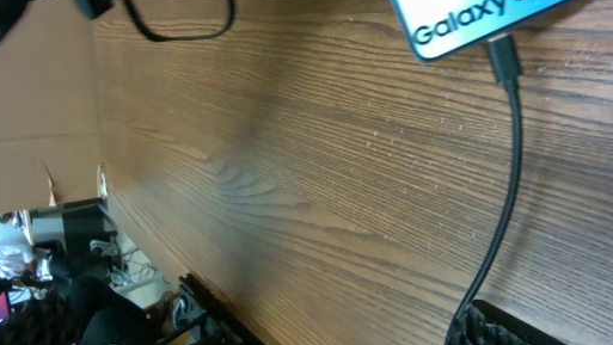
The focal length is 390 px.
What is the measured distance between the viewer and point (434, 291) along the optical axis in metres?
0.284

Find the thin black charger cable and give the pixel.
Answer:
(512, 192)

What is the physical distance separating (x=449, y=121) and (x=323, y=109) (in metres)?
0.112

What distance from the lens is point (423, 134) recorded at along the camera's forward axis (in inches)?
10.69

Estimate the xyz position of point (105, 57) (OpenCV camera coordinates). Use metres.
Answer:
(-0.390, -0.223, 0.723)

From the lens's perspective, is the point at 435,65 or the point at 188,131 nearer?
the point at 435,65

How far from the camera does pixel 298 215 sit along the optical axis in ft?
1.244

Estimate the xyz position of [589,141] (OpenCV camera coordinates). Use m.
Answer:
(0.143, -0.016, 0.207)

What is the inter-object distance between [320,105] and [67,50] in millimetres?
675

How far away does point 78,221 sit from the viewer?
336.2 cm

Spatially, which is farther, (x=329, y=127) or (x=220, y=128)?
(x=220, y=128)

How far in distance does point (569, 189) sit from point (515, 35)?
8.8cm

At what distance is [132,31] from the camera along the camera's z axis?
2.001 ft

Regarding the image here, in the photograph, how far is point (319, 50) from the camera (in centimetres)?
32.7

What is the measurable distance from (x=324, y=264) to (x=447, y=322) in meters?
0.119

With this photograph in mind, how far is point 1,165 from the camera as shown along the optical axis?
0.719 metres

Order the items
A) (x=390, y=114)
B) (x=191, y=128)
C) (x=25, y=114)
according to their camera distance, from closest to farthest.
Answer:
(x=390, y=114) → (x=191, y=128) → (x=25, y=114)

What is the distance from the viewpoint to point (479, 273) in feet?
0.829
